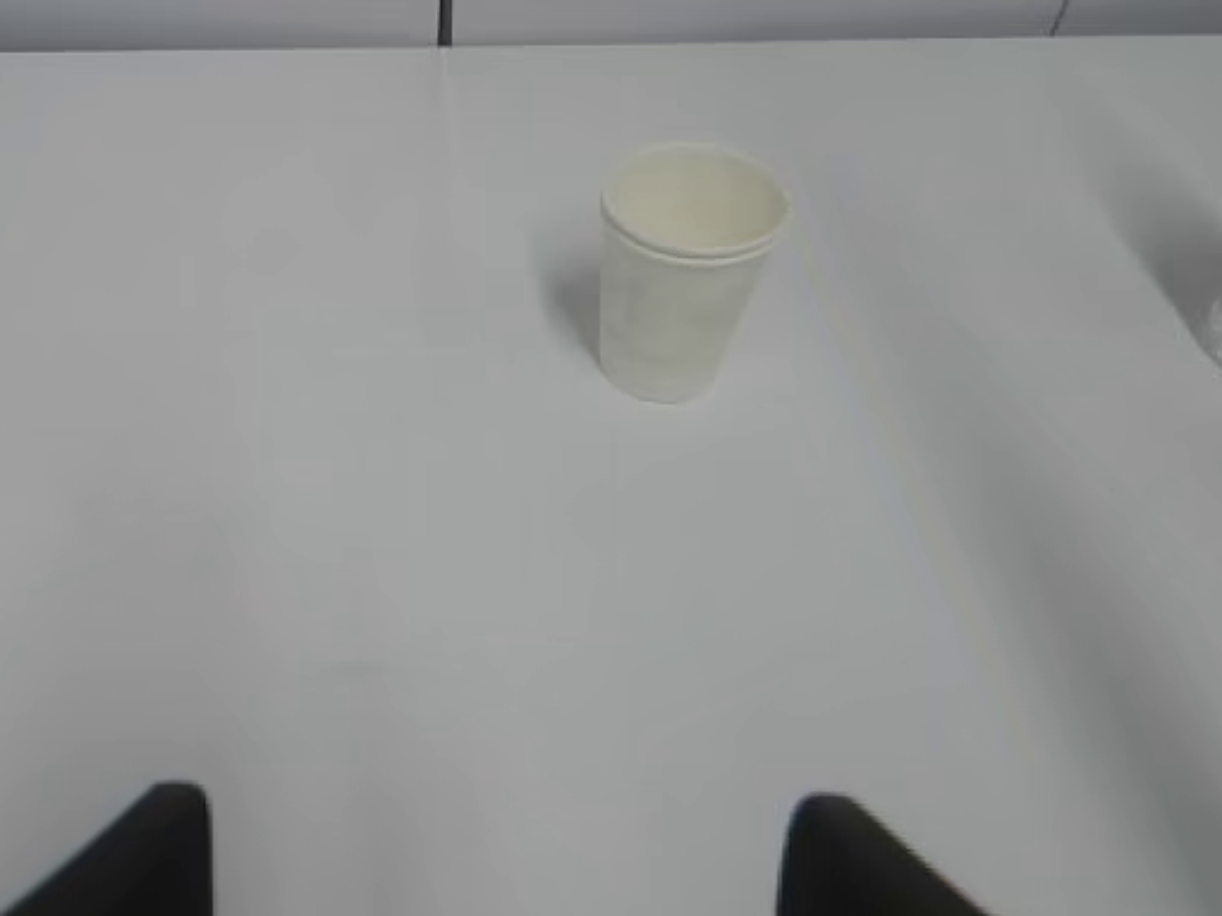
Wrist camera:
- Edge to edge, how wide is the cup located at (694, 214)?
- 59 mm
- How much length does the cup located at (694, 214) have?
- 101 mm
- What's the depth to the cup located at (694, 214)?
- 480 mm
